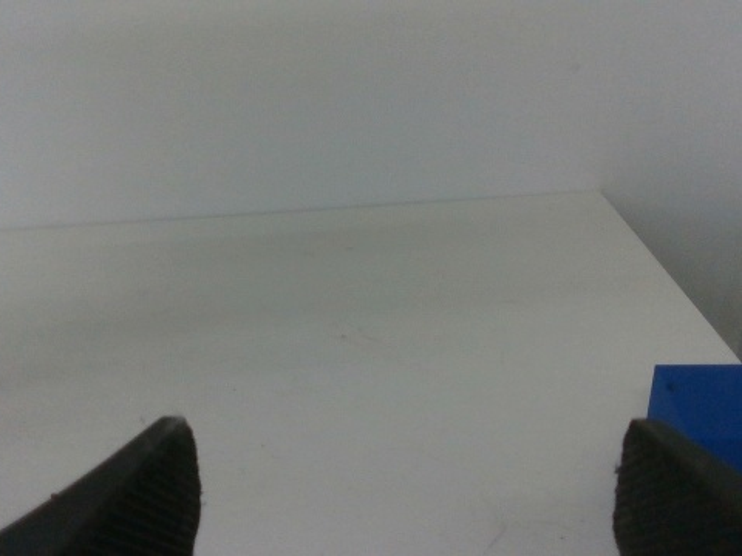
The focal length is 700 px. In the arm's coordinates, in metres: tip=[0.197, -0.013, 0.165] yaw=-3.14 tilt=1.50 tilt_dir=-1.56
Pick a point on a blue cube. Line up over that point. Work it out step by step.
Blue cube: pixel (735, 427)
Spot straight below the gripper: below the picture
Offset right in the picture ≈ 0.132 m
Offset up in the picture ≈ 0.140 m
Picture right, in the arm's axes = (cos(yaw), sin(yaw)) = (cos(-3.14), sin(-3.14)) = (-1.000, -0.002)
Picture up, in the arm's axes = (-sin(yaw), cos(yaw)) = (0.002, -1.000)
Move = offset right * picture right + offset up * picture up = 0.132 * (-1.000, -0.002) + 0.140 * (0.002, -1.000) = (-0.132, -0.140) m
Goal = tip + move = (0.197, -0.013) + (-0.132, -0.140) = (0.065, -0.153) m
Length of the move = sqrt((-0.132)^2 + (-0.140)^2) = 0.192 m
Lined up before moving (within 0.02 m)? 0.192 >= 0.02, so no
